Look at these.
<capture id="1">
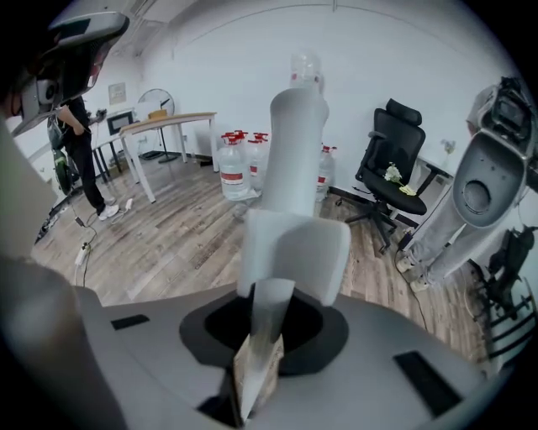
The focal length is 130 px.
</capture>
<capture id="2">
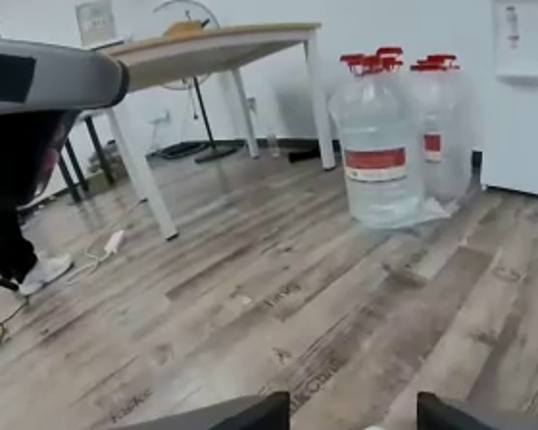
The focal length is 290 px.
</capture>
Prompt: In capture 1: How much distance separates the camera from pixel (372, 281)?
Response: ~593 mm

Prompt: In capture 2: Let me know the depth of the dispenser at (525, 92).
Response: ~668 mm

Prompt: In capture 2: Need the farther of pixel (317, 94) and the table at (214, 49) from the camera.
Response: pixel (317, 94)

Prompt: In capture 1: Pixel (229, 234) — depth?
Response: ~796 mm

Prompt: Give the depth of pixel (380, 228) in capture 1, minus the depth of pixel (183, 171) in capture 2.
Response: -1690 mm

